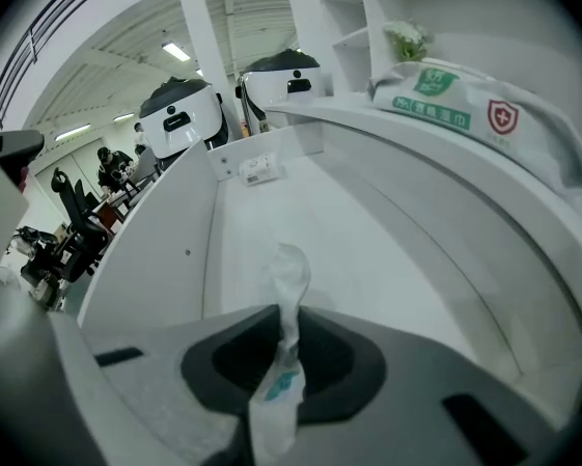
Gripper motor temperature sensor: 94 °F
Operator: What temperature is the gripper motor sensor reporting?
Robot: The gripper motor sensor reports 94 °F.
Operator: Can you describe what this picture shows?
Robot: A gripper is in front of a white, open-topped compartment with a small white packet inside, while a large white package with green markings lies on the ledge and office chairs stand in the background.
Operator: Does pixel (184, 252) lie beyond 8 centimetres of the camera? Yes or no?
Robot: yes
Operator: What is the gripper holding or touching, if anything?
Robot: It is holding a thin, crumpled white wrapper or strip with a bit of green on it.
